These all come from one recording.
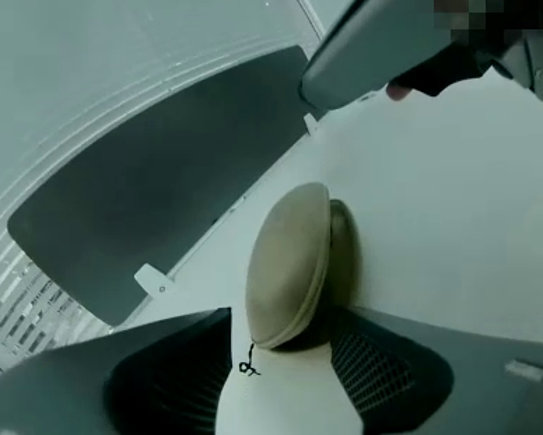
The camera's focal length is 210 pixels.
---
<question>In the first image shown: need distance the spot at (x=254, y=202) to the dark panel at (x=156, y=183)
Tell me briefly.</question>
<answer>0.179m or so.</answer>
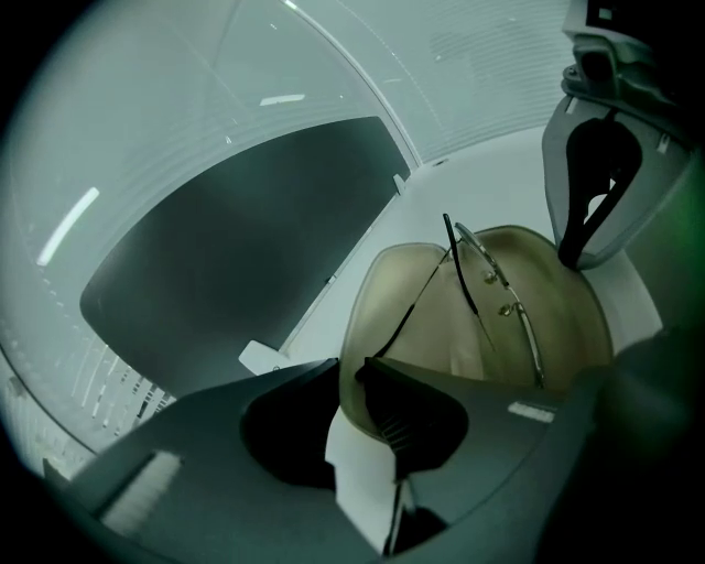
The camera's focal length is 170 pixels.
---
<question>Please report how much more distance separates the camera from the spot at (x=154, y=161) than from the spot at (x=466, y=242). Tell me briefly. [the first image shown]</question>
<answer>0.198m farther.</answer>
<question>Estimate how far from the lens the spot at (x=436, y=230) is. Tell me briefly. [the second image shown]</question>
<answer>Its depth is about 0.228m.</answer>
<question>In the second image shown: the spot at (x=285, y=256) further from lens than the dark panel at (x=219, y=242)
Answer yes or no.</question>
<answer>Yes.</answer>
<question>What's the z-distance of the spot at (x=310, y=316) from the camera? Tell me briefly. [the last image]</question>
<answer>The depth is 0.249m.</answer>
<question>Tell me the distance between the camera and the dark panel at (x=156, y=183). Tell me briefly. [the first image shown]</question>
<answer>Looks like 0.326m.</answer>
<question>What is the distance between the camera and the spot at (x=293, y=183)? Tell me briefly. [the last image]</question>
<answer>It's roughly 0.233m from the lens.</answer>
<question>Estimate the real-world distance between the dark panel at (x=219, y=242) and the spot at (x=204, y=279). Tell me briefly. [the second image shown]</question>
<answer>Around 0.046m.</answer>
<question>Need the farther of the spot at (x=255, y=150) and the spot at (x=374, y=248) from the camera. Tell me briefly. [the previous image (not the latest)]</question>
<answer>The spot at (x=255, y=150), I'd say.</answer>
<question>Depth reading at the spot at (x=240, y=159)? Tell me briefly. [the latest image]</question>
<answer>It's roughly 0.175m from the lens.</answer>
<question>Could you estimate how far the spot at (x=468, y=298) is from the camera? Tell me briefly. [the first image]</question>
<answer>Roughly 0.099m from the viewpoint.</answer>
